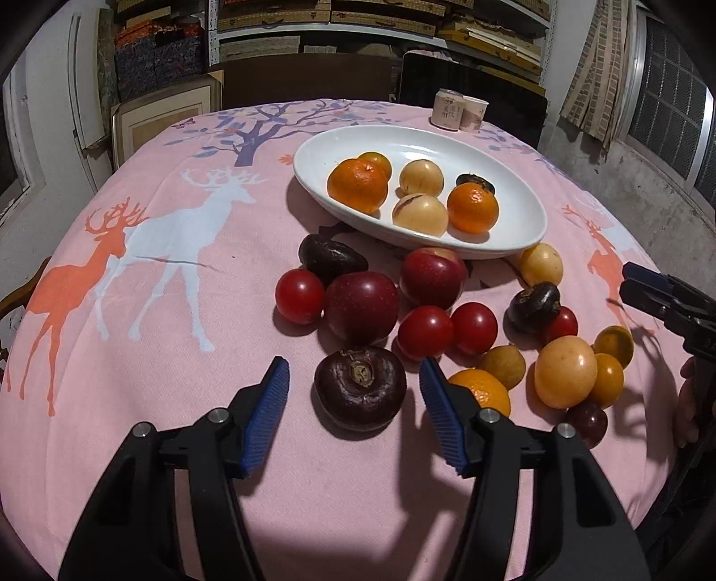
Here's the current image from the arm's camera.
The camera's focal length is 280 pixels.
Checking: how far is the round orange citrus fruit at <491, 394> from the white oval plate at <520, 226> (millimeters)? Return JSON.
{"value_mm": 202}
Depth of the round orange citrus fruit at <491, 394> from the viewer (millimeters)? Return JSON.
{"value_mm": 95}
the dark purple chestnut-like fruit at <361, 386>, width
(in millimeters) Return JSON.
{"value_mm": 39}
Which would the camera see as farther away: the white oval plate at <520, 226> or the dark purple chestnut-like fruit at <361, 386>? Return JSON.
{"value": "white oval plate"}
